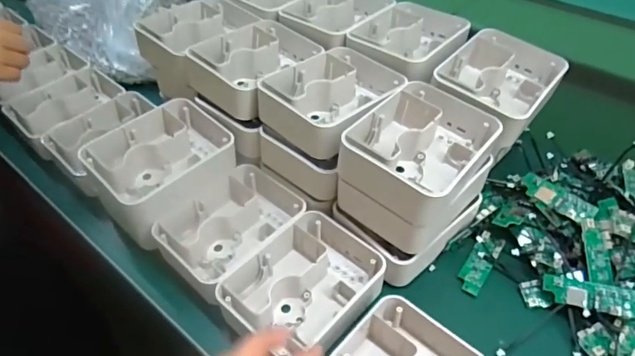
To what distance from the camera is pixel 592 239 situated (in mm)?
406

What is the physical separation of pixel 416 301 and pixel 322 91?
217mm

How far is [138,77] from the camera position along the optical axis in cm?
64.3

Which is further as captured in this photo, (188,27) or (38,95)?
(38,95)

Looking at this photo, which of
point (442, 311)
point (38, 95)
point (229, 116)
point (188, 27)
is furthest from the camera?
point (38, 95)

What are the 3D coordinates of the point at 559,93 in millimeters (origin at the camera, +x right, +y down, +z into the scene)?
(335, -117, 625)

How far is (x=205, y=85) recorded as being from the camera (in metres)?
0.46

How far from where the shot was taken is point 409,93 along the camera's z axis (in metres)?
0.43

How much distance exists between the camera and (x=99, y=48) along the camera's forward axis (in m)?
0.66

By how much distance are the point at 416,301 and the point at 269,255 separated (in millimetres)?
141

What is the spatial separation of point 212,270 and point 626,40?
2.716 feet

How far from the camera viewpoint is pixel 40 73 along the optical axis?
61.1 cm

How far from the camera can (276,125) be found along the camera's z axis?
429mm

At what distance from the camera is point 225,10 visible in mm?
577

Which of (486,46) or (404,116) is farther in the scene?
(486,46)

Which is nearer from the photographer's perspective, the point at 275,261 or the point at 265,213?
the point at 275,261

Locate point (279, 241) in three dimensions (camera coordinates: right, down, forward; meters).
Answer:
(-0.036, 0.059, 0.425)

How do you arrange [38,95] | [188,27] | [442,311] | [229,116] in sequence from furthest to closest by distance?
[38,95] → [188,27] → [229,116] → [442,311]

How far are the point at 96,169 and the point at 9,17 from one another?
19.31 inches

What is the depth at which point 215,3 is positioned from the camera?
1.857ft

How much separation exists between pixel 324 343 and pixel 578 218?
26.0 centimetres

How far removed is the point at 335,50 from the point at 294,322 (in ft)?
0.92

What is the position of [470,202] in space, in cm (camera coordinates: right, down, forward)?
(14.6, 2.3, 43.1)
